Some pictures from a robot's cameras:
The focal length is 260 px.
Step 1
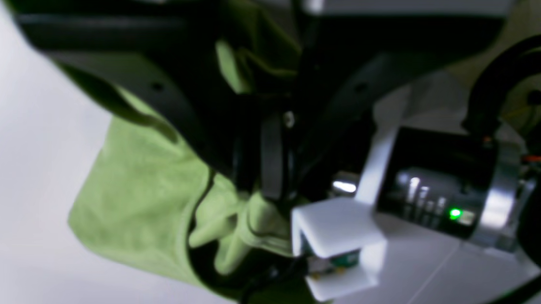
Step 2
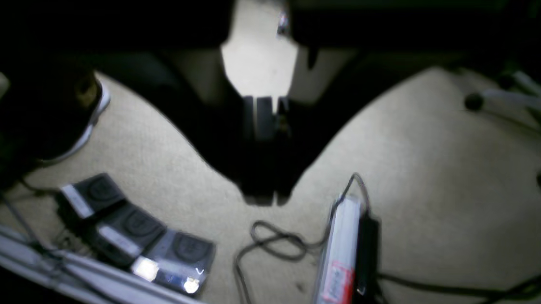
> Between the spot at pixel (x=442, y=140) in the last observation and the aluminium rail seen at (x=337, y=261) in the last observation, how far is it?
The distance is about 685 mm.
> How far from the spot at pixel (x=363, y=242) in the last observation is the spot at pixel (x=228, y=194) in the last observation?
Estimated: 355 mm.
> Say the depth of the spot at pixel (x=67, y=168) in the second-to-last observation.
211 mm from the camera.
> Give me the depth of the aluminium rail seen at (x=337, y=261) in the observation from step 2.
I'd estimate 577 mm.
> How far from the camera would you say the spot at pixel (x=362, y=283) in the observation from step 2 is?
Somewhere near 567 mm.
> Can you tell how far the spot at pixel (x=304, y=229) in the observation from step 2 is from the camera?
654 mm from the camera.
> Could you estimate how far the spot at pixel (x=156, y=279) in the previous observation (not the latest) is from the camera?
About 258 mm from the camera.
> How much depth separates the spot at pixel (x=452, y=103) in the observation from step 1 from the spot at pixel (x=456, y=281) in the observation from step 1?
About 83 mm further away.
